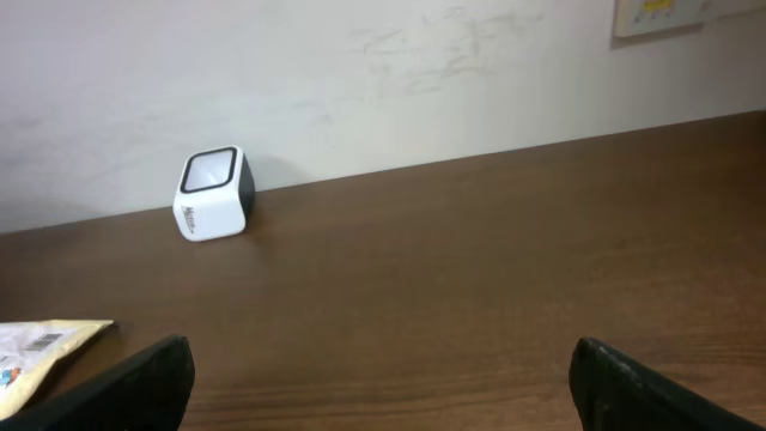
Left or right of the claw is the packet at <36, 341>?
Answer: left
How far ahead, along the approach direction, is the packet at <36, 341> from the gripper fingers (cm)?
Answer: approx. 19.0 centimetres
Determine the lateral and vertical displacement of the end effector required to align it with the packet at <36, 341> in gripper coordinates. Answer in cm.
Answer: 30.6 centimetres to the left, 17.4 centimetres down
